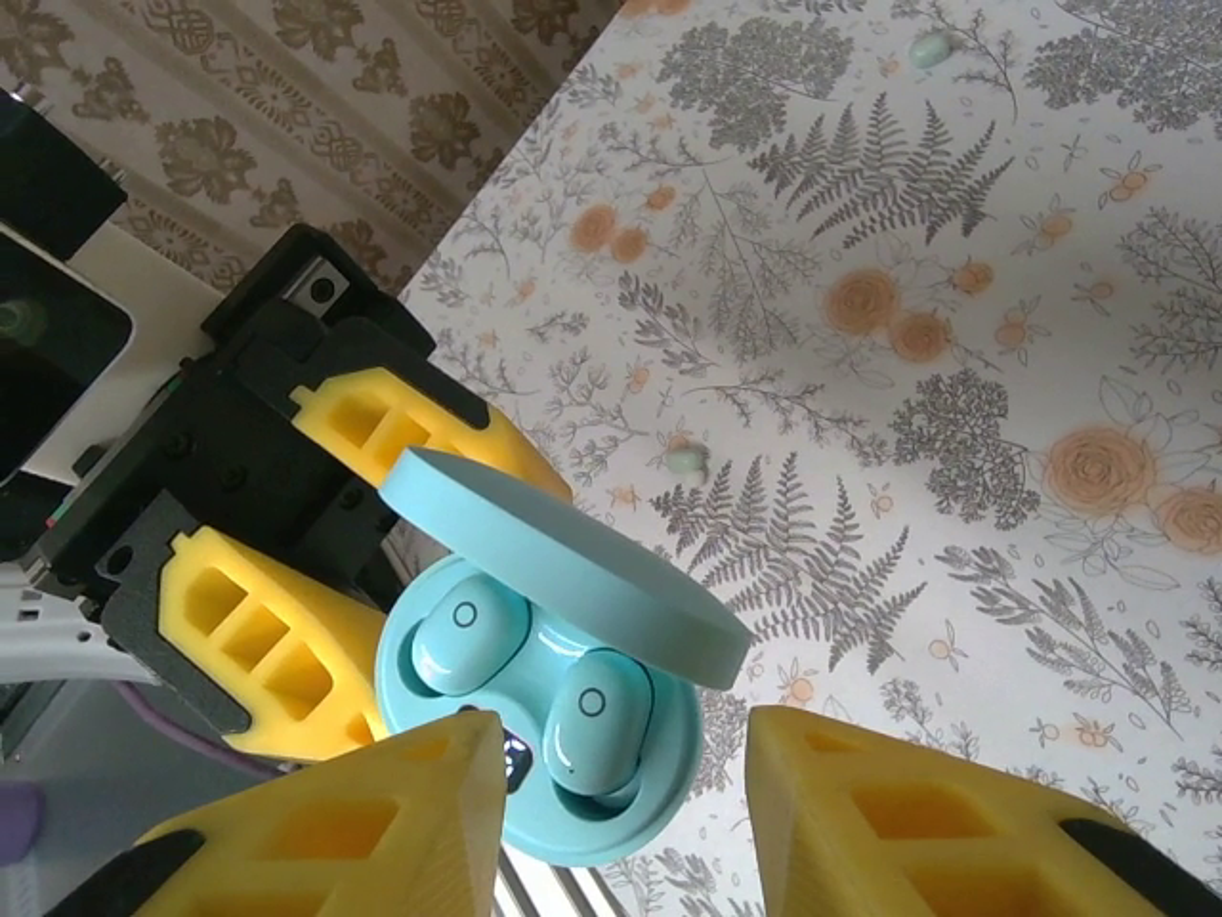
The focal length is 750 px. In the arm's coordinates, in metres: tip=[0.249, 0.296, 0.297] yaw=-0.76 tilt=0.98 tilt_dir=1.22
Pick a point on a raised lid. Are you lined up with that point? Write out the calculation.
Raised lid: pixel (575, 575)
Going straight down, the gripper lands at: (698, 749)
Error right in the picture ≈ 0.000 m
Error up in the picture ≈ 0.018 m
Picture right, in the arm's axes = (cos(yaw), sin(yaw)) = (cos(-0.76), sin(-0.76)) = (0.725, -0.689)
Picture up, in the arm's axes = (-sin(yaw), cos(yaw)) = (0.689, 0.725)
Move = error right × picture right + error up × picture up = 0.000 × (0.725, -0.689) + 0.018 × (0.689, 0.725) = (0.012, 0.013) m
Target = tip + move = (0.249, 0.296) + (0.012, 0.013) = (0.261, 0.309) m
Length of the move = √(0.012² + 0.013²) = 0.018 m
Lined up (within 0.02 m)? 0.018 < 0.02, so yes
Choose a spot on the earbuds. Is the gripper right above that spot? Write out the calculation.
Earbuds: pixel (461, 637)
Going straight down, the gripper lands at: (698, 749)
Error right in the picture ≈ -0.033 m
Error up in the picture ≈ 0.017 m
Picture right, in the arm's axes = (cos(yaw), sin(yaw)) = (cos(-0.76), sin(-0.76)) = (0.725, -0.689)
Picture up, in the arm's axes = (-sin(yaw), cos(yaw)) = (0.689, 0.725)
Move = error right × picture right + error up × picture up = -0.033 × (0.725, -0.689) + 0.017 × (0.689, 0.725) = (-0.012, 0.035) m
Target = tip + move = (0.249, 0.296) + (-0.012, 0.035) = (0.237, 0.331) m
Length of the move = √((-0.012)² + 0.035²) = 0.037 m
Lined up (within 0.02 m)? 0.037 ≥ 0.02, so no
